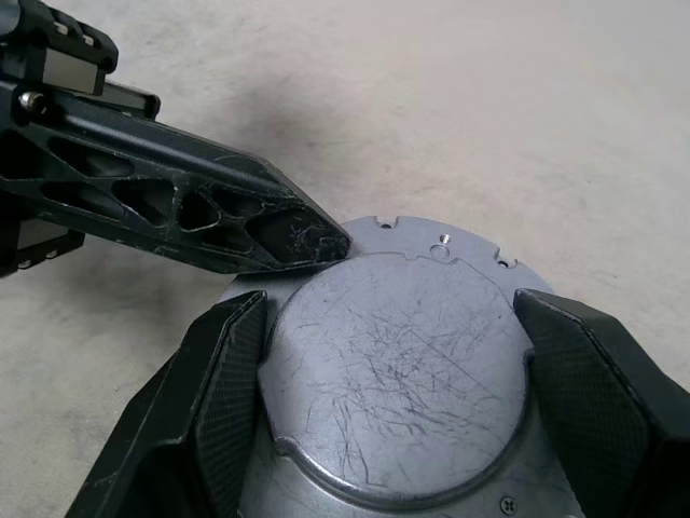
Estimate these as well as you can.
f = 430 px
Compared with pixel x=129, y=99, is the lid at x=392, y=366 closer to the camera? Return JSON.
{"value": true}

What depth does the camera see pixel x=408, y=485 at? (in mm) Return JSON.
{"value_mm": 75}

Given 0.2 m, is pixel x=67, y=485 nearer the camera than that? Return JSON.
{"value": true}

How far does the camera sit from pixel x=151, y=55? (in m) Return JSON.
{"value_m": 0.225}

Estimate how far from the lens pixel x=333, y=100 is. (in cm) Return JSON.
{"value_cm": 20.1}

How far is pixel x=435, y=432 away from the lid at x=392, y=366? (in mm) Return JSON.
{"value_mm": 15}

